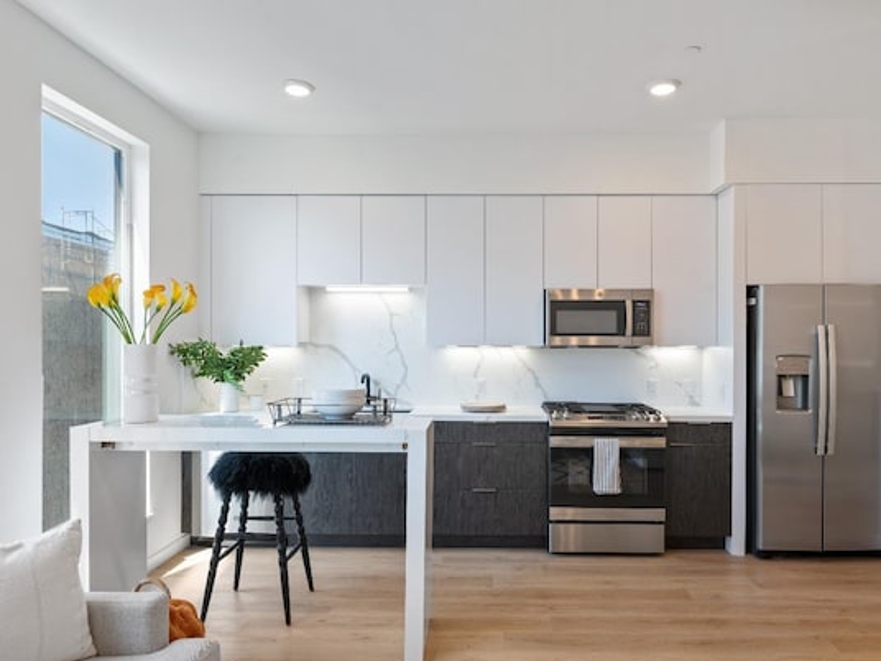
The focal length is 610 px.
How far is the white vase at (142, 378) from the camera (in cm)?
245.3
